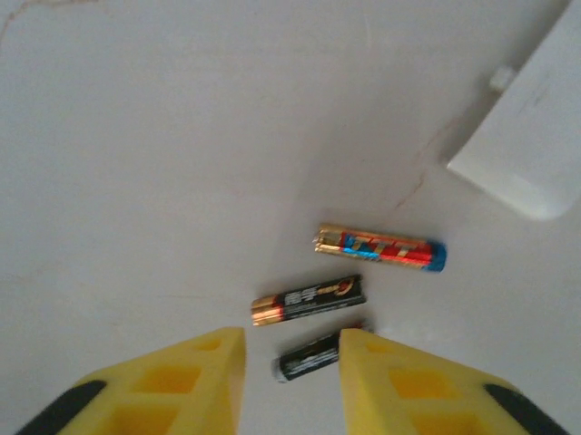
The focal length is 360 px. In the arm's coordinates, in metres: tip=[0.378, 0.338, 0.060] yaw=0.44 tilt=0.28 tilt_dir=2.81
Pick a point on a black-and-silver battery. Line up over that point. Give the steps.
Black-and-silver battery: pixel (320, 353)
Spot straight below the gripper: (313, 286)
Offset right in the image ~ 0.003 m
Offset up in the image ~ -0.027 m
Image right, in the arm's axes = (cos(yaw), sin(yaw)) = (cos(0.44), sin(0.44)) = (0.905, 0.426)
Image up, in the arm's axes = (-sin(yaw), cos(yaw)) = (-0.426, 0.905)
Move = offset right * image right + offset up * image up = 0.003 * (0.905, 0.426) + (-0.027) * (-0.426, 0.905) = (0.014, -0.023) m
New position = tip + move = (0.378, 0.338) + (0.014, -0.023) = (0.392, 0.315) m
Distance to move = sqrt(0.014**2 + (-0.023)**2) = 0.027 m
Already lined up (within 0.02 m)? 0.027 >= 0.02, so no
